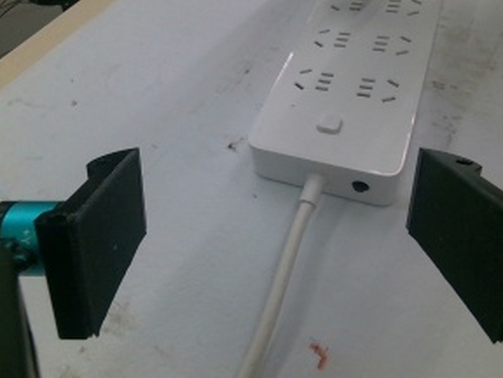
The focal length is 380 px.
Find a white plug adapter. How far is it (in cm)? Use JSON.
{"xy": [336, 118], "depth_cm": 21.3}
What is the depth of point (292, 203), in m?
0.223
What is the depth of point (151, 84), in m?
0.315
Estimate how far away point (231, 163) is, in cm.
25.0
